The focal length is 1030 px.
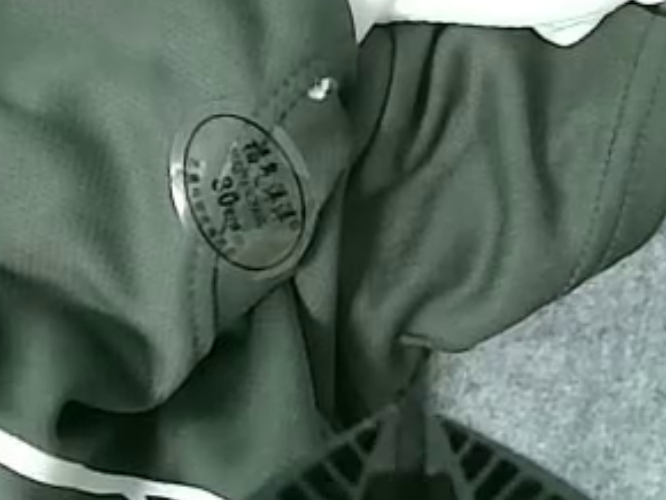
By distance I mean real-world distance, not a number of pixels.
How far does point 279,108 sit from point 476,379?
86mm

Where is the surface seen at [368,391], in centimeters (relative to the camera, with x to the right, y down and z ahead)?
(0.8, 3.3, 24.0)

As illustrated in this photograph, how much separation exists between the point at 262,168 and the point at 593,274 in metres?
0.078

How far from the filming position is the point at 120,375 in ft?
0.706

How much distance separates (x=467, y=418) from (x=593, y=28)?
9.6 centimetres

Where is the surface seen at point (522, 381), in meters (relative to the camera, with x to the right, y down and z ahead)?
(0.045, 0.031, 0.242)

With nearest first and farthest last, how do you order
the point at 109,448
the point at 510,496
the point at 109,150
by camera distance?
the point at 510,496 → the point at 109,150 → the point at 109,448

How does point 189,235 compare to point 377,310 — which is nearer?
point 189,235

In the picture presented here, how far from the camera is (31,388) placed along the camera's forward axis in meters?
0.202

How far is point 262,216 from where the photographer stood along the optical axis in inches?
8.15

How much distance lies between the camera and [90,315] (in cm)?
21.4

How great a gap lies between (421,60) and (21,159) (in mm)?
83

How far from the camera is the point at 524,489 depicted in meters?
0.113

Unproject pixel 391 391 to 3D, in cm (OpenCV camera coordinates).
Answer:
(1.4, 3.3, 24.2)

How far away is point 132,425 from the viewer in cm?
22.8

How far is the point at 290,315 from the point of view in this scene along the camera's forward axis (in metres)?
0.223

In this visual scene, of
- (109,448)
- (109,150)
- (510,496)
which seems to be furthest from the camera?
(109,448)

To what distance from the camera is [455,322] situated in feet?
0.761

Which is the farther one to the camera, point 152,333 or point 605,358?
point 605,358

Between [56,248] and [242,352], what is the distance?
0.140 feet

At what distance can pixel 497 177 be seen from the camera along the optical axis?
22.5 centimetres

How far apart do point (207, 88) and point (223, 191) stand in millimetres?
20

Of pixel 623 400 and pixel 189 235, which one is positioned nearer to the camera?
pixel 189 235
